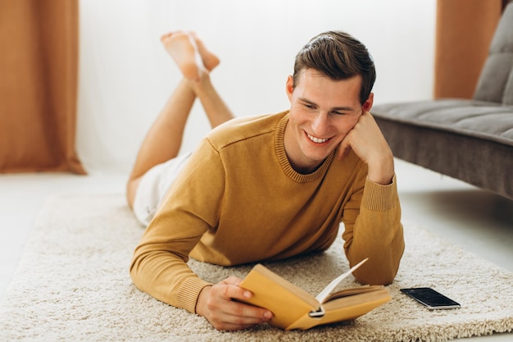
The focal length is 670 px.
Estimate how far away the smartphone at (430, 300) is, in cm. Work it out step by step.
Edge pixels: (399, 290), (460, 306)
Physical size across the line of sight ≈ 15.5 cm
Size in pixels = sqrt((460 - 399)^2 + (306 - 290)^2) = 63 px
Distance = focal length * physical size / size in pixels = 670 * 15.5 / 63 = 164.8 cm
